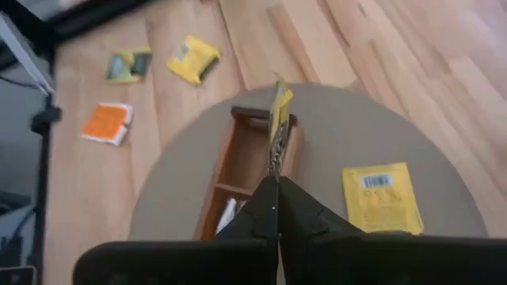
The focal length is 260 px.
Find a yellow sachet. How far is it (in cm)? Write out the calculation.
Location: (383, 210)
Endpoints: (346, 205), (414, 197)
Span in the image = √((414 − 346)² + (205 − 197)²) = 68 px
Actual span ≈ 6.5 cm
Distance = focal length × actual span ÷ span in the image = 260 × 6.5 ÷ 68 = 24.9 cm
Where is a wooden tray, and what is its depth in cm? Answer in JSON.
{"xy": [240, 171], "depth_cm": 29.3}
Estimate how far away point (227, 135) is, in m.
0.279
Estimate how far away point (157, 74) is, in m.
0.406
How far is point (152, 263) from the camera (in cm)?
3.5
